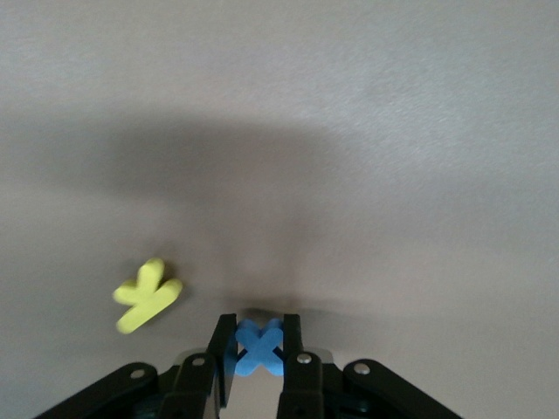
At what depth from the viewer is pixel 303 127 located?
144 mm

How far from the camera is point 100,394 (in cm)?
9.9

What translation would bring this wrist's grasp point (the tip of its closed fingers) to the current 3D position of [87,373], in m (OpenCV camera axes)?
(-0.090, 0.025, 0.010)

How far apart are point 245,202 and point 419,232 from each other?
8.0cm

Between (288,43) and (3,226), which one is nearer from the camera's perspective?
(288,43)

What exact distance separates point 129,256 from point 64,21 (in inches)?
4.04

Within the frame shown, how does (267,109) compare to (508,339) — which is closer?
(267,109)

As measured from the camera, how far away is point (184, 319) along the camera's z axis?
16.6cm

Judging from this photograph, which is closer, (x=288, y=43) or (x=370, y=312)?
(x=288, y=43)

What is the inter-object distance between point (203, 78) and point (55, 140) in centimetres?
7.1

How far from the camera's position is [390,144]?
14.5 centimetres

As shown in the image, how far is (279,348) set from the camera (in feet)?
0.50

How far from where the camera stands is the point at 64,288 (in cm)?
16.3

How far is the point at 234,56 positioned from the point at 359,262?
0.10 metres

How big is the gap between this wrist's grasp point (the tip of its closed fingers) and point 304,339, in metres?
0.02

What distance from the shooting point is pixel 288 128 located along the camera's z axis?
5.68 inches

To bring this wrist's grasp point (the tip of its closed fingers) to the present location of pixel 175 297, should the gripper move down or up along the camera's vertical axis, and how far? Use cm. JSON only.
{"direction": "up", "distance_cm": 2.0}

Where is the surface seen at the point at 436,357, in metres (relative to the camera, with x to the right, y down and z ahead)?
(0.077, 0.073, 0.167)

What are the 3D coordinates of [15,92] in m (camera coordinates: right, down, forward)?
(-0.114, -0.051, 0.143)

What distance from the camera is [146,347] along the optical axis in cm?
17.0

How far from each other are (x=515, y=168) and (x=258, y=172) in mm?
112

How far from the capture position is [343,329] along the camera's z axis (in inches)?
6.48

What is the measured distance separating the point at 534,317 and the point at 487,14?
0.453 ft

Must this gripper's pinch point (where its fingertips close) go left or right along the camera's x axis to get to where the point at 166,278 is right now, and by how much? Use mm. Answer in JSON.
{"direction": "left", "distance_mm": 44}

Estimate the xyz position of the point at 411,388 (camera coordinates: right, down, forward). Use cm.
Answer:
(3.8, 5.2, 9.9)
